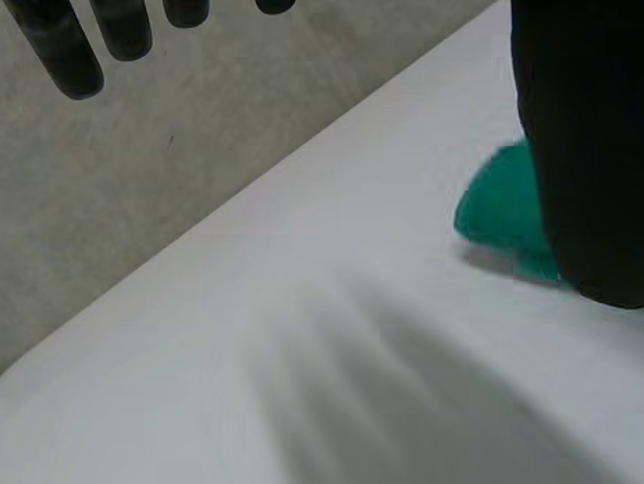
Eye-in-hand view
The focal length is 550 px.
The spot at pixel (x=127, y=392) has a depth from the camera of 41 centimeters.
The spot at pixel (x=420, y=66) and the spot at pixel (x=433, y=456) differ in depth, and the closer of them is the spot at pixel (x=433, y=456).
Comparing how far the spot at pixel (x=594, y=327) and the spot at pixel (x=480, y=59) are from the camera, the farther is the spot at pixel (x=480, y=59).
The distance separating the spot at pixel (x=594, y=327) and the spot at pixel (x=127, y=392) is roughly 32 centimeters.
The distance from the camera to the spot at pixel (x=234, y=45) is 62 centimeters.
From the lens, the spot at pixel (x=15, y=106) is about 57 centimeters away.
